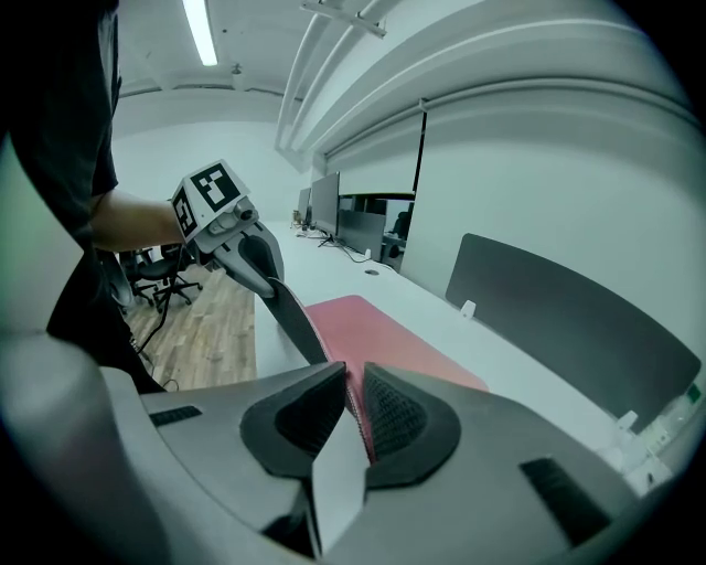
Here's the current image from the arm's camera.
hey which is further back, pixel (363, 126) or pixel (222, 240) pixel (363, 126)
I'm trying to tell which is farther from the camera, pixel (202, 248) or pixel (253, 336). pixel (253, 336)
Give me the depth of pixel (297, 177). (Unit: cm) Leave out the unit. 269.5
Which is nearer in depth, pixel (482, 254) or pixel (452, 274)? pixel (482, 254)
